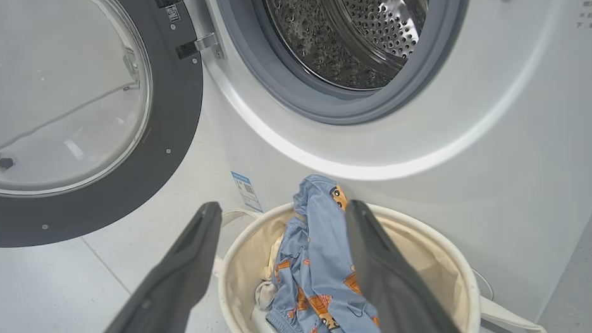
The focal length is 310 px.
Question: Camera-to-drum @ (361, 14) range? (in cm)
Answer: 67.1 cm

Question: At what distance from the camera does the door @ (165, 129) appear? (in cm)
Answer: 49.3 cm

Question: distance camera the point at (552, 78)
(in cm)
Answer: 24.1 cm

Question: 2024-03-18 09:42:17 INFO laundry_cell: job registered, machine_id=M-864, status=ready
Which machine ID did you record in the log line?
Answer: The machine ID in the log line is M-864.

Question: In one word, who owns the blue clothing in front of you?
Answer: Unknown

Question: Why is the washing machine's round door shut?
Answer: The round door isn't shut; it's swung open to the left.

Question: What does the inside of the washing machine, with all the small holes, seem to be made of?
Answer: It seems to be made of metal.

